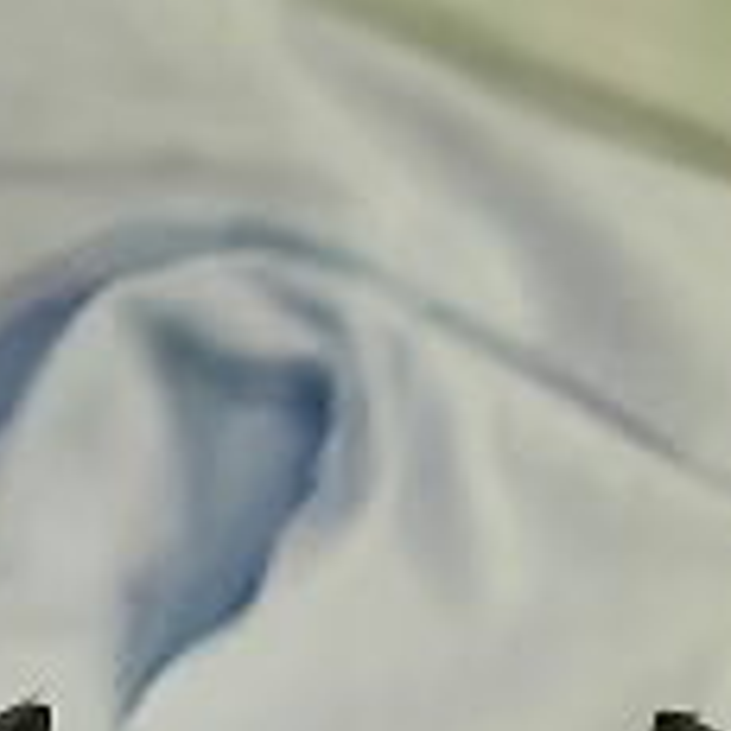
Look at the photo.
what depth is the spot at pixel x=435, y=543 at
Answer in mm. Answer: 283 millimeters
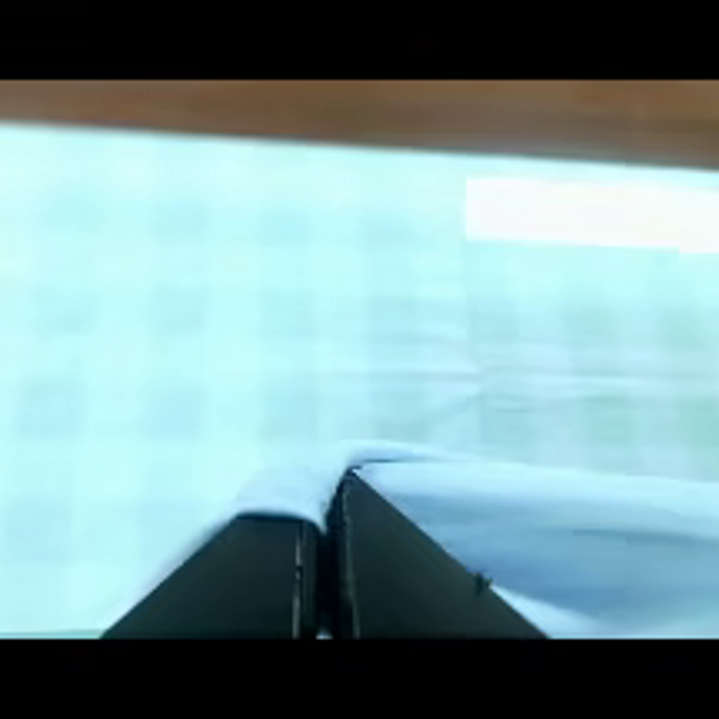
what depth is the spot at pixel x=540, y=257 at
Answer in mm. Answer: 615 millimeters
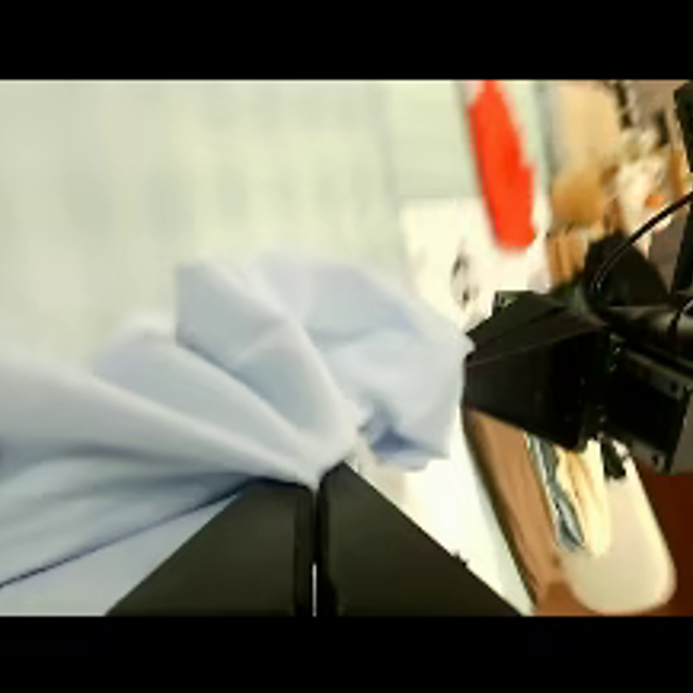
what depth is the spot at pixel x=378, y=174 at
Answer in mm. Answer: 802 millimeters
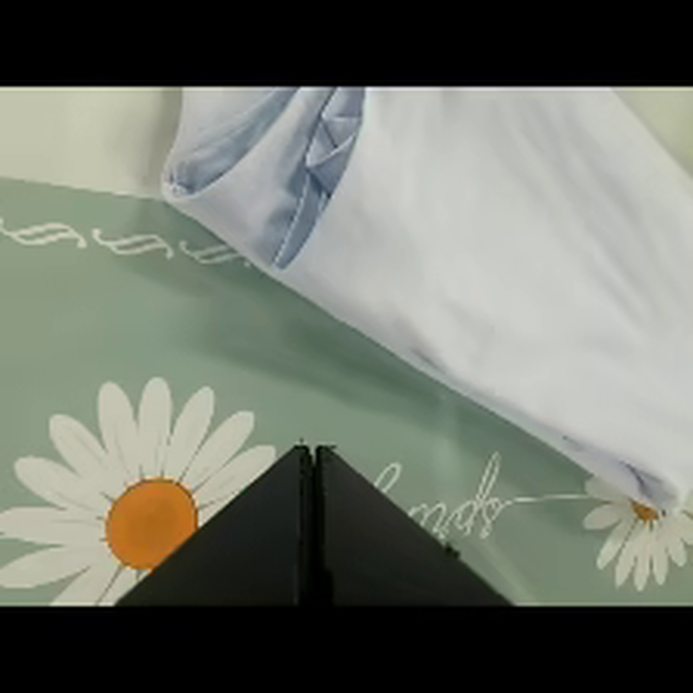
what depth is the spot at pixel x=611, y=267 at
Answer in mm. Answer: 398 millimeters
